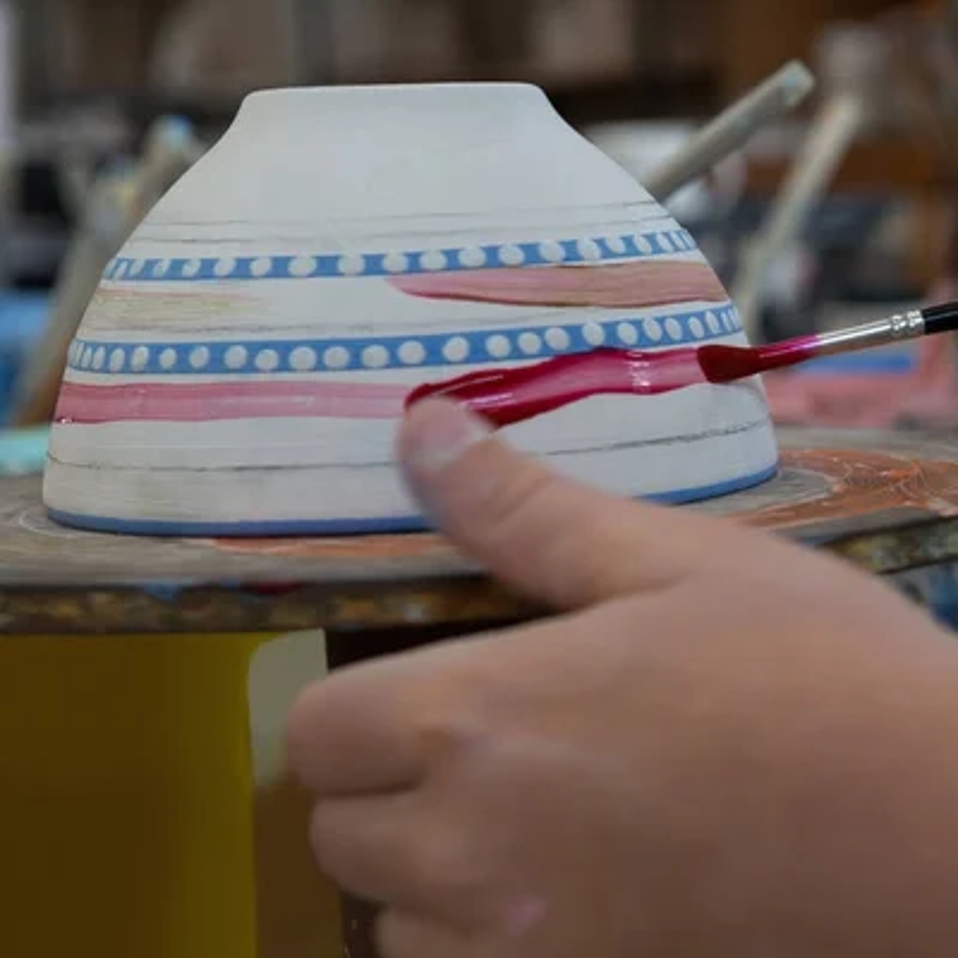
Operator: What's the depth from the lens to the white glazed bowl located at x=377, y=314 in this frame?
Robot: I'd estimate 59 centimetres.
